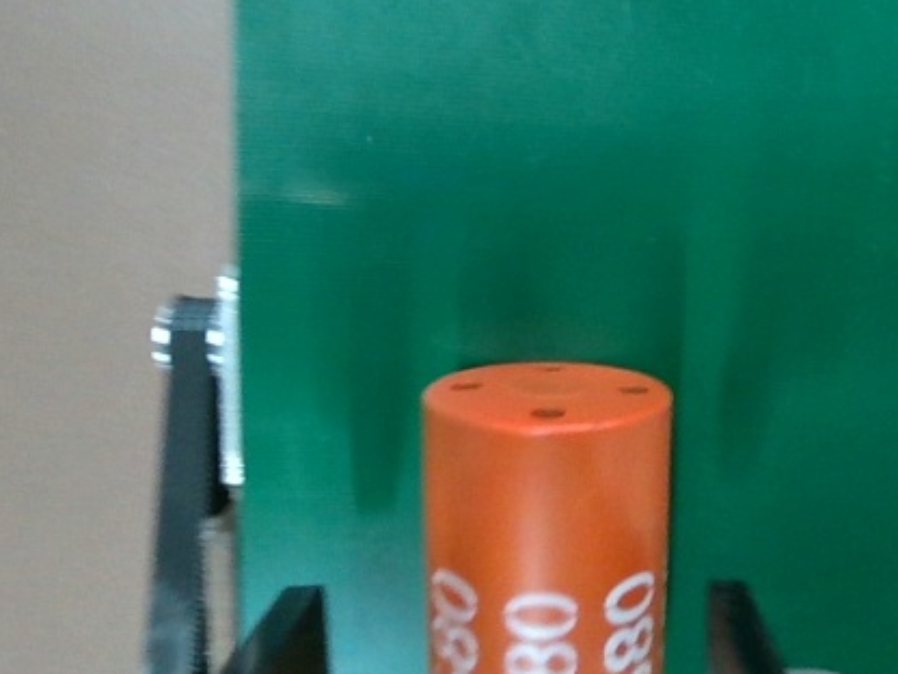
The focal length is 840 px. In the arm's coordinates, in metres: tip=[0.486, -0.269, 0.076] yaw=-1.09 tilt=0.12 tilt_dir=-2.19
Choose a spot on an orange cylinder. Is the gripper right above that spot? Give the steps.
Orange cylinder: pixel (549, 454)
Where the gripper would land: (519, 617)
Gap right in the image ≈ 0.007 m
Gap up in the image ≈ 0.045 m
Image right, in the arm's axes = (cos(yaw), sin(yaw)) = (cos(-1.09), sin(-1.09)) = (0.462, -0.887)
Image up, in the arm's axes = (-sin(yaw), cos(yaw)) = (0.887, 0.462)
Move = gap right × image right + gap up × image up = 0.007 × (0.462, -0.887) + 0.045 × (0.887, 0.462) = (0.043, 0.015) m
Target = tip + move = (0.486, -0.269) + (0.043, 0.015) = (0.529, -0.254) m
Distance to move = √(0.043² + 0.015²) = 0.046 m
Lined up (within 0.02 m)? 0.046 ≥ 0.02, so no
